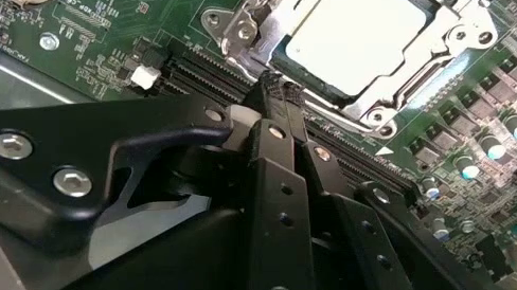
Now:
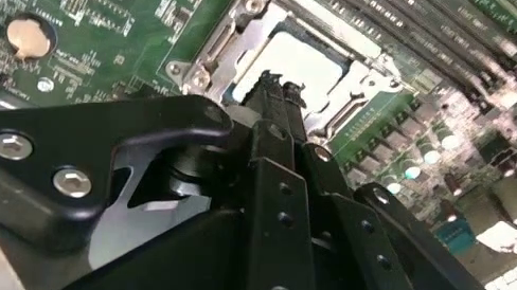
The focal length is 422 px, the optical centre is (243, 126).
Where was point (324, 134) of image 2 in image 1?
[393, 104]
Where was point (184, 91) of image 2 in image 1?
[223, 49]
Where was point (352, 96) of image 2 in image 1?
[433, 54]
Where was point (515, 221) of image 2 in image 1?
out of view
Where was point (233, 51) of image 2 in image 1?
out of view
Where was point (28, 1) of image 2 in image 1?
out of view
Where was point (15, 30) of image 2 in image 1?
out of view
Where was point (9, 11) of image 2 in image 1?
out of view
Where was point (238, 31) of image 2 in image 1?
out of view
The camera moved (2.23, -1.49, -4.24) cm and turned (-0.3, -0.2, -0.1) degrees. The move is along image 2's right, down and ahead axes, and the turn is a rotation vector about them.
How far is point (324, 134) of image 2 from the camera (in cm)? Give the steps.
In image 1: (393, 104)
Lens distortion: small
Without the rotation = (393, 104) rotated by (0.3, 0.2, 0.1) degrees = (395, 102)
Shift in x = 395 - 324 = 71 px
Pixels from centre = 395 - 243 = 152 px
Depth = (focal length * move right - pixels from centre * move ahead) / shift = (422 * 2.23 - 152 * (-4.24)) / 71 = (941.06 - (-644.48)) / 71 = 1585.54 / 71 = 22.3 cm
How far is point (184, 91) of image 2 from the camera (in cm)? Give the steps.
In image 1: (223, 49)
Lens distortion: small
Without the rotation = (223, 49) rotated by (0.3, 0.2, 0.1) degrees = (225, 47)
Shift in y = 47 - 91 = -44 px
Pixels from centre = 47 - 126 = -79 px
Depth = (focal length * move down - pixels from centre * move ahead) / shift = (422 * (-1.49) - (-79) * (-4.24)) / (-44) = (-628.78 - 334.96) / (-44) = -963.74 / (-44) = 21.9 cm
